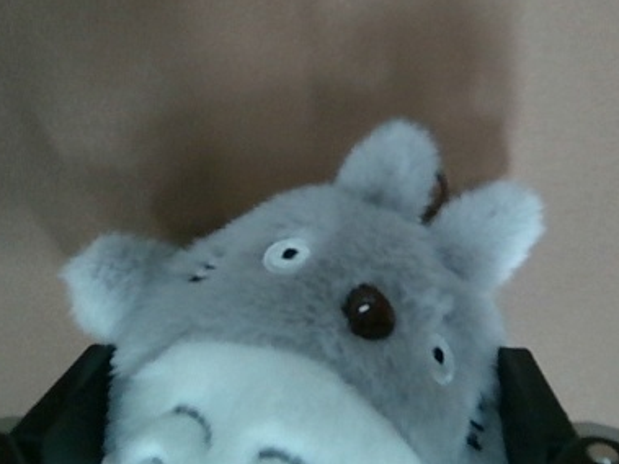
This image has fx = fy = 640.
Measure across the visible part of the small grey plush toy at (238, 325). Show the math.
Real size ≈ 9.1 cm
Endpoints: (79, 325), (500, 325)
Apparent size = 500 - 79 = 421 px
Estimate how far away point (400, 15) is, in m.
0.14
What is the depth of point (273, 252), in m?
0.13
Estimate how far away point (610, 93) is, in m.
0.15
